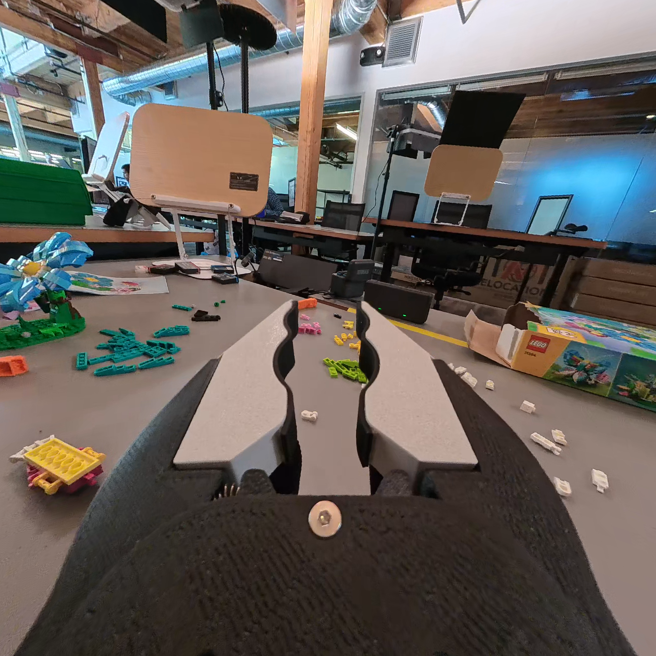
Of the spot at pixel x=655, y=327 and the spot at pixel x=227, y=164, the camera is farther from the spot at pixel x=655, y=327.
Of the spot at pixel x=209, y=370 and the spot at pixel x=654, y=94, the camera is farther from the spot at pixel x=654, y=94.
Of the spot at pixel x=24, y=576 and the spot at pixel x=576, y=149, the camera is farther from the spot at pixel x=576, y=149.
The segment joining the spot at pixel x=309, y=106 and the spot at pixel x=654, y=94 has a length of 3.17 metres.
